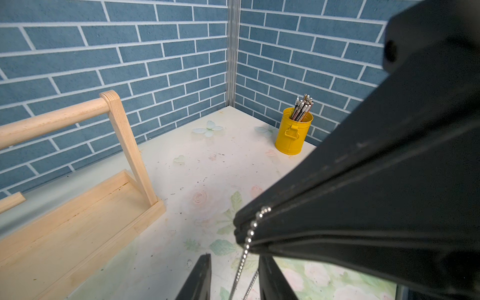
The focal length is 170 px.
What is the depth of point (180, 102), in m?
0.64
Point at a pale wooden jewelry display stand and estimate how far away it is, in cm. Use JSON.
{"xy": [55, 251], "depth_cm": 31.1}
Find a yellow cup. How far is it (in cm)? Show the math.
Location: (294, 130)
Endpoints: (279, 128), (306, 135)
Span in pixels = √((306 - 279)² + (135 - 128)²) = 28 px
Physical span ≈ 8.5 cm
Distance = focal length · physical span / span in pixels = 170 · 8.5 / 28 = 51.6 cm
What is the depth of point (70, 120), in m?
0.19
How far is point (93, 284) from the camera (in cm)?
28.1
